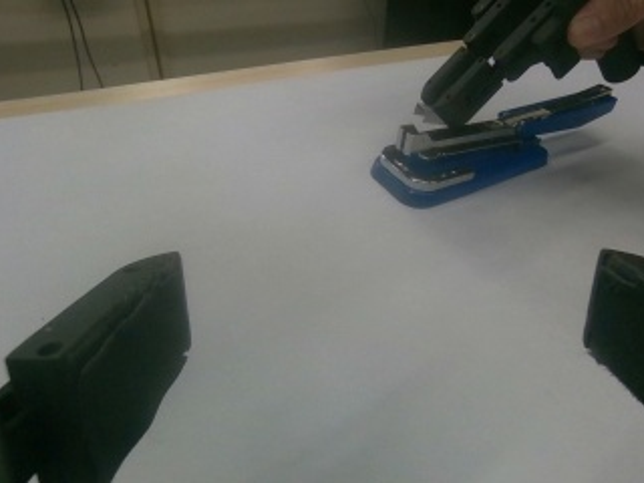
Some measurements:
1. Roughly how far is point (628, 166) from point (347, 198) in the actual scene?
Approx. 230 mm
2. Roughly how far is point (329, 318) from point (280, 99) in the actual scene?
Approx. 254 mm
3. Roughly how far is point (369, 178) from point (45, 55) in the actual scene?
Approx. 1295 mm
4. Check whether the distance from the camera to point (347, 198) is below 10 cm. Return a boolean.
False
